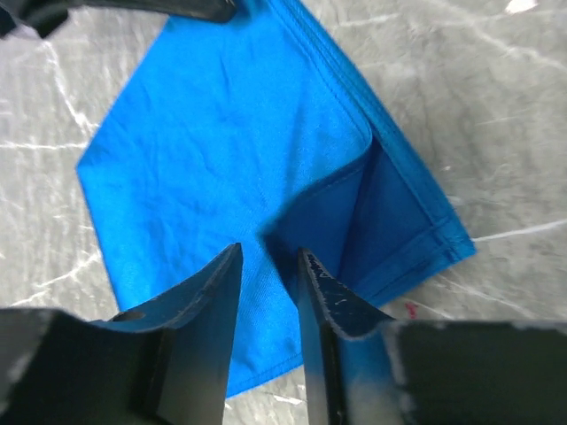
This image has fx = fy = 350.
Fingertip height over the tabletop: 1.7 in.
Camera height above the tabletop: 6.4 in.
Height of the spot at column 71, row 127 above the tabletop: 0.0 in.
